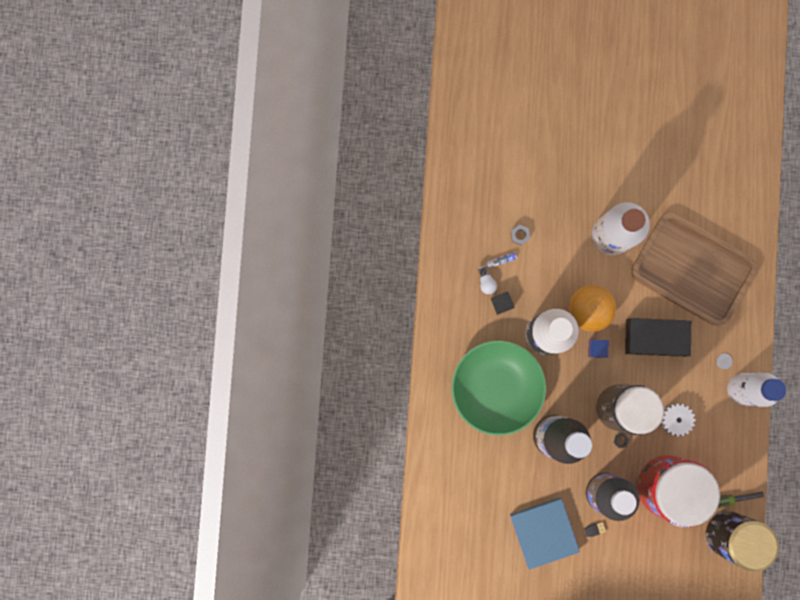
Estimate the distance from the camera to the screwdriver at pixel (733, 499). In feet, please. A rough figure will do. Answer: 5 feet
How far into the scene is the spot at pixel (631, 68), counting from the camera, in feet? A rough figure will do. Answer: 5 feet
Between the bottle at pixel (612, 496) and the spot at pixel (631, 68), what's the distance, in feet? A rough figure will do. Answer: 2 feet
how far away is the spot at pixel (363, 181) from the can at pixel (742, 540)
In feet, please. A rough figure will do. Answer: 4 feet
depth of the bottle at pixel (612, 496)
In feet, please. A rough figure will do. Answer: 5 feet
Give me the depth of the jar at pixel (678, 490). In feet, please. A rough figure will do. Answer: 5 feet
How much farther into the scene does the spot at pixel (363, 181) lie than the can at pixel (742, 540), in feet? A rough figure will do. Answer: 3 feet
